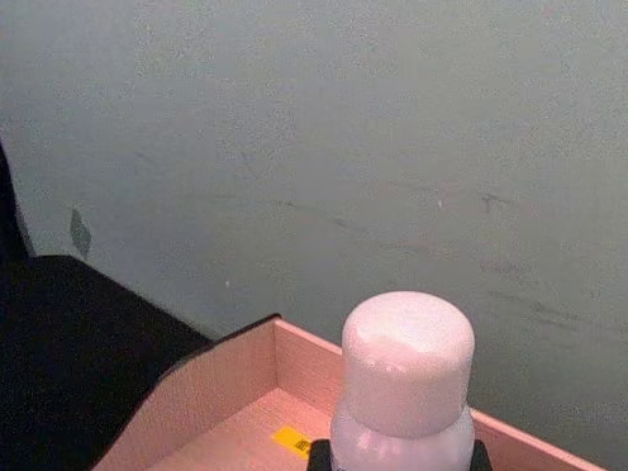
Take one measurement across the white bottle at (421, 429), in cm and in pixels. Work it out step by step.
Actual size ≈ 3.9 cm
Opposite edges: (331, 428), (472, 430)
Size in the image = √((472 - 331)² + (430 - 428)²) = 141 px
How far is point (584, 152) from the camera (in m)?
0.252
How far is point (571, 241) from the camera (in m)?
0.273
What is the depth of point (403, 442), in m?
0.124
